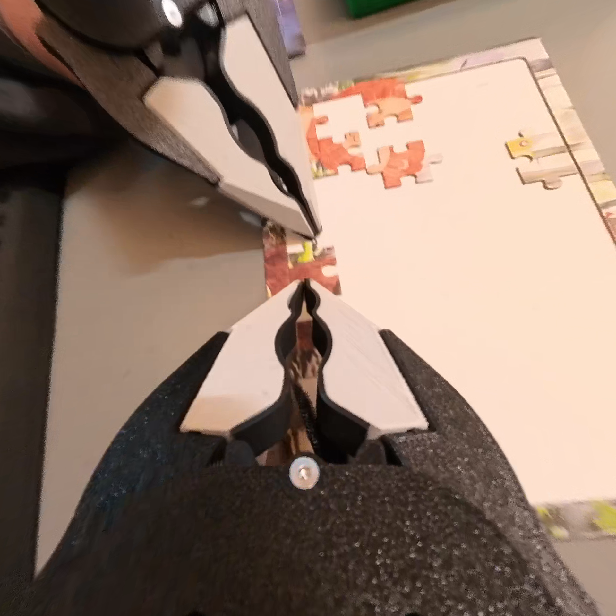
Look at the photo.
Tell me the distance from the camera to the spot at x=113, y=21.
Depth: 0.095 m.
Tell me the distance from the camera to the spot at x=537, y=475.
Depth: 0.124 m.
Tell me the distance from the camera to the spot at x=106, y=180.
Depth: 0.213 m.
